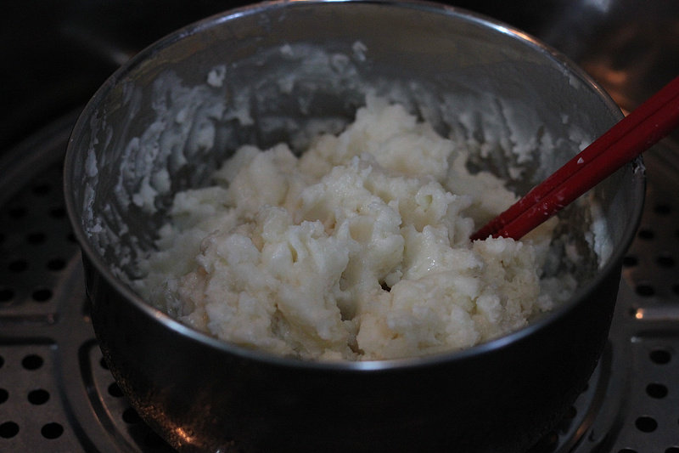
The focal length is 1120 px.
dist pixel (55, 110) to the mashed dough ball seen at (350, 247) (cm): 14.6
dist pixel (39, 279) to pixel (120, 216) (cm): 3.3
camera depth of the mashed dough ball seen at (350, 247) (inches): 12.3
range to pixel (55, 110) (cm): 40.2
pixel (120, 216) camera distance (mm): 351
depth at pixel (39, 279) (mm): 355
